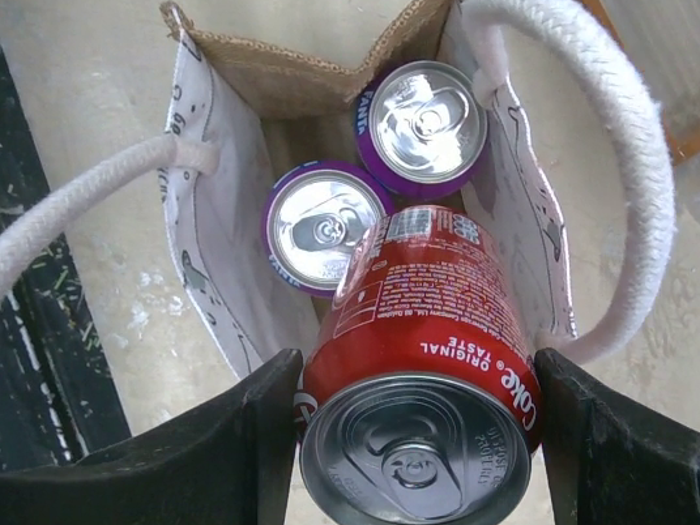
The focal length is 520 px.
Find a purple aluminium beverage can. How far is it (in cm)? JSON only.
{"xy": [419, 119], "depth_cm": 23.0}
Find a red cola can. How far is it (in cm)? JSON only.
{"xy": [417, 408], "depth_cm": 11.6}
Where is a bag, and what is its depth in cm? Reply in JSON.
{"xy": [256, 110], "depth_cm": 29.3}
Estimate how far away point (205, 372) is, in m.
0.345
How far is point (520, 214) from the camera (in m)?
0.238
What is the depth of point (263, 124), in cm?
32.4
